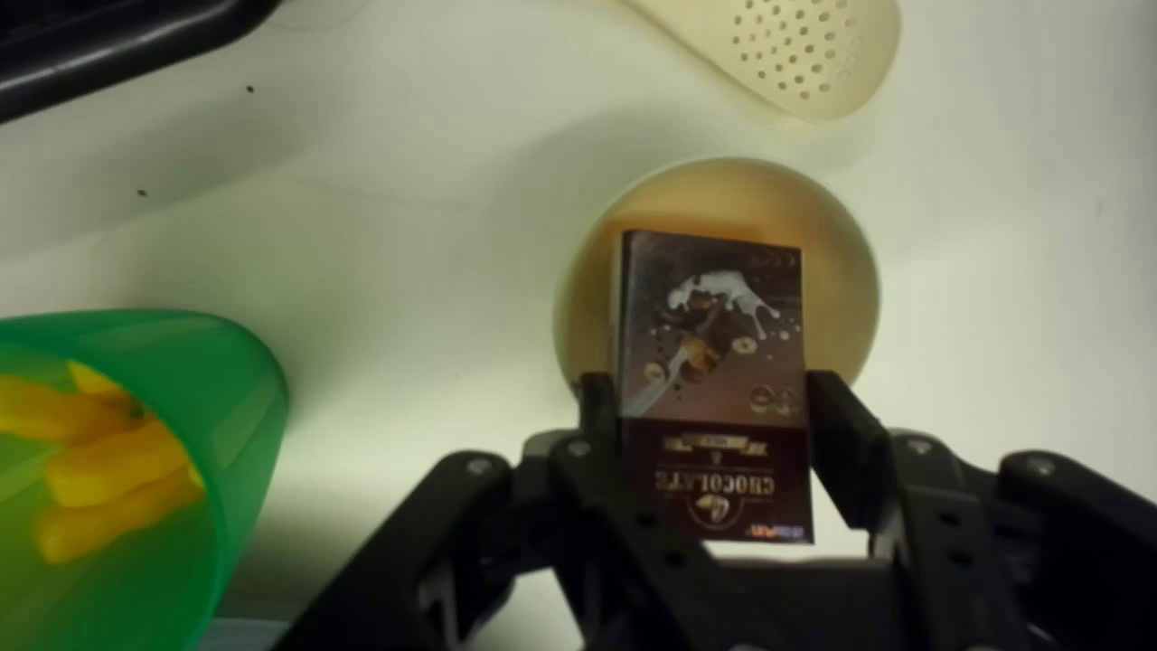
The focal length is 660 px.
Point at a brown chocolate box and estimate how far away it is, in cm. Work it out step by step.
Location: (705, 292)
Endpoints: (703, 238), (716, 537)
Span in the image = sqrt((716 - 703)**2 + (537 - 238)**2) = 299 px
True span ~ 6.7 cm
Depth = focal length * true span / span in the image = 660 * 6.7 / 299 = 14.8 cm
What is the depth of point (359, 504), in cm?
20.7
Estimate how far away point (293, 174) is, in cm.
18.0
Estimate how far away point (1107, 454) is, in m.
0.23
